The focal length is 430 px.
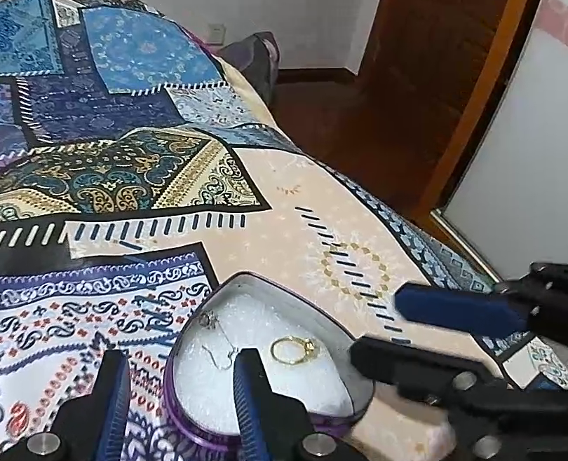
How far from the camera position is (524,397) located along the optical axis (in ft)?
0.349

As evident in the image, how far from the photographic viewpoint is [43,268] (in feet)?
0.704

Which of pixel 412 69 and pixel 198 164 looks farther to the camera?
pixel 412 69

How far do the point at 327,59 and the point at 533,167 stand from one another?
1.402 meters

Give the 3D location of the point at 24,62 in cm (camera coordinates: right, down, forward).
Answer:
(-37.4, -26.5, 52.9)

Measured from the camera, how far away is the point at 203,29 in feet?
5.213

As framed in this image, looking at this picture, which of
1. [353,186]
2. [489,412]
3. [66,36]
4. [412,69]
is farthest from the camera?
[412,69]

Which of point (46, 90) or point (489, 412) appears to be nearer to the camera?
point (489, 412)

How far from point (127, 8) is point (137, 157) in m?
0.496

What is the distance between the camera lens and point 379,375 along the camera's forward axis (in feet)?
0.492

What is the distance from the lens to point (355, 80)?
2.237 m

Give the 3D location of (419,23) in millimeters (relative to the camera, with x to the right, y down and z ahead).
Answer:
(678, -950, 1785)

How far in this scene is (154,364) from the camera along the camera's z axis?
207mm

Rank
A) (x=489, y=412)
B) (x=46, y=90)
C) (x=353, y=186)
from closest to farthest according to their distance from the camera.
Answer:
(x=489, y=412)
(x=353, y=186)
(x=46, y=90)

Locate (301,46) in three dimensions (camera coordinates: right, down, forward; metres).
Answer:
(0.122, -0.894, 1.982)

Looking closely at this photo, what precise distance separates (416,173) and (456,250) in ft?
1.978

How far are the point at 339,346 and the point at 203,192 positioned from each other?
159 mm

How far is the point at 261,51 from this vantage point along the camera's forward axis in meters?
1.526

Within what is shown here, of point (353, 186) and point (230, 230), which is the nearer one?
point (230, 230)

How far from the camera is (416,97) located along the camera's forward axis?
6.299ft

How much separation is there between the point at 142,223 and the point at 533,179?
110.3 cm

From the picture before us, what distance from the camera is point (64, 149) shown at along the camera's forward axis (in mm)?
320

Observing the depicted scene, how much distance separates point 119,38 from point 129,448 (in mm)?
636
